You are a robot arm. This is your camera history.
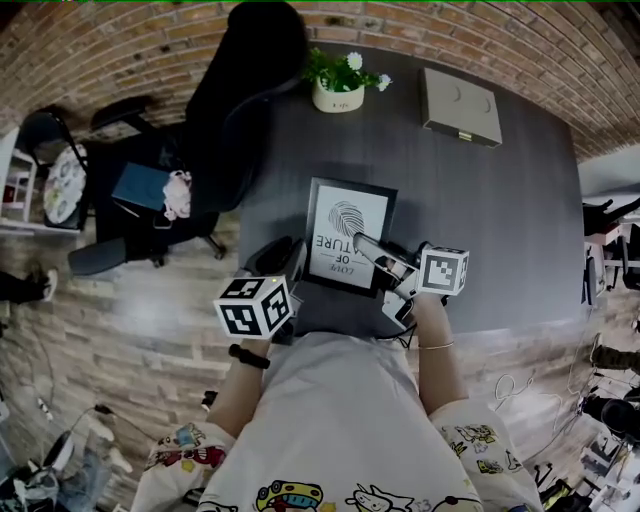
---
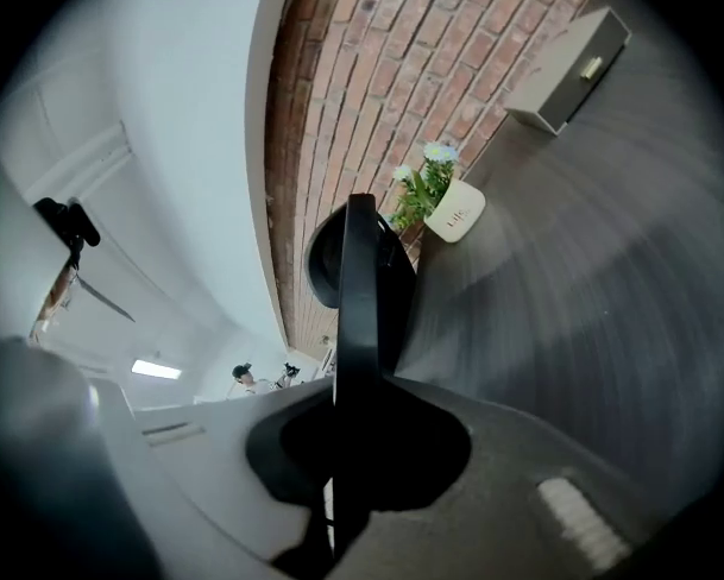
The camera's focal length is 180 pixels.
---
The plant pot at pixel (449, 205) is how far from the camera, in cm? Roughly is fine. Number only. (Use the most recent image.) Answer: 29
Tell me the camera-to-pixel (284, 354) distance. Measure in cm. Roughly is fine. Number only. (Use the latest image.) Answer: 347
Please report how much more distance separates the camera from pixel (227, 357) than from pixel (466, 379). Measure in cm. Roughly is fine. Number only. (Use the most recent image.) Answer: 271
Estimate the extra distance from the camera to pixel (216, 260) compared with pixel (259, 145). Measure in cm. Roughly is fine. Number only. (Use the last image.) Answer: 71
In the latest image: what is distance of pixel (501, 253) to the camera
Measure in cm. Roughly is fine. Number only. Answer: 20
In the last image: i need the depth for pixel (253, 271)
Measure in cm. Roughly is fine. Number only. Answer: 108
